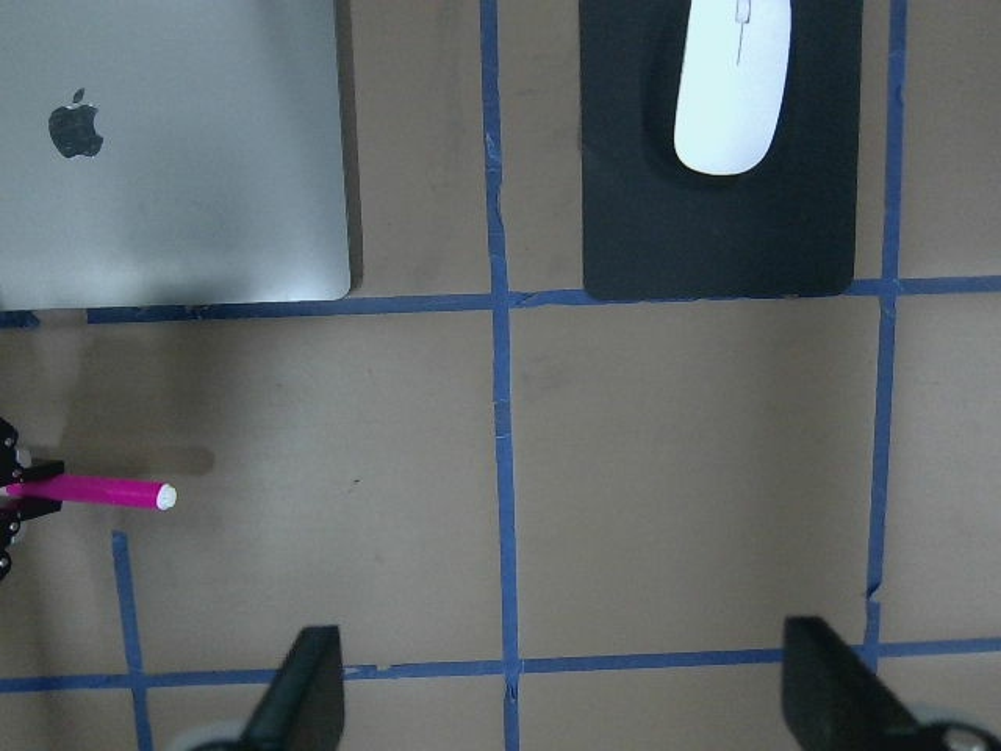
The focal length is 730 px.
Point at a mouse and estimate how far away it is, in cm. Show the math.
Pixel: (735, 63)
Edges: (681, 78), (783, 92)
Apparent size = sqrt((783 - 681)^2 + (92 - 78)^2) = 103 px
True size: about 5.9 cm
Distance = focal length * true size / apparent size = 730 * 5.9 / 103 = 41.8 cm
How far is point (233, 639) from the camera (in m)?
0.474
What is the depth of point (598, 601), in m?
0.474
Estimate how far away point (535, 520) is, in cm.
46.5
